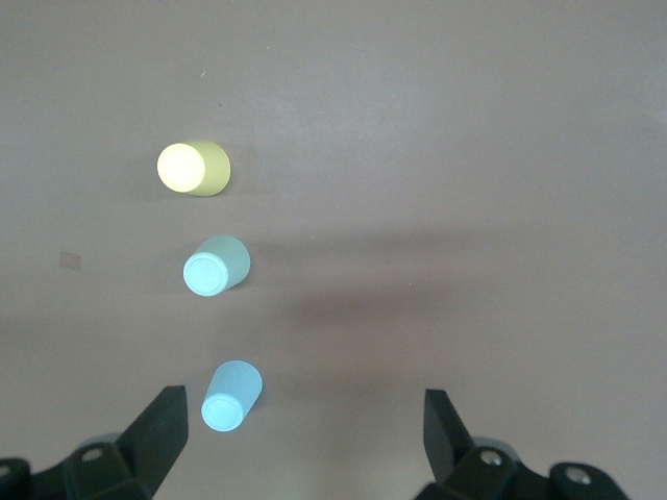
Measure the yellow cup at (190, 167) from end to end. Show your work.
Physical span ≈ 9.4 cm
Edges: (157, 167), (229, 167)
Apparent span = 229 − 157 = 72 px
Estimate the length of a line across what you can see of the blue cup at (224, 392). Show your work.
Physical span ≈ 6.0 cm
Edges: (209, 385), (251, 406)
Apparent span = √((251 − 209)² + (406 − 385)²) = 47 px
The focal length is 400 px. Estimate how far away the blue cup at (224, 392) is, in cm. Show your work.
Distance = focal length × physical span ÷ apparent span = 400 × 6.0 ÷ 47 = 51.1 cm
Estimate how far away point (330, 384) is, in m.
0.611
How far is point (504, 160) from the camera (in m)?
0.545
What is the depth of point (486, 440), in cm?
61.6
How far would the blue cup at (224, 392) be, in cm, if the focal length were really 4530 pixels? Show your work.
Distance = focal length × physical span ÷ apparent span = 4530 × 6.0 ÷ 47 = 578.3 cm
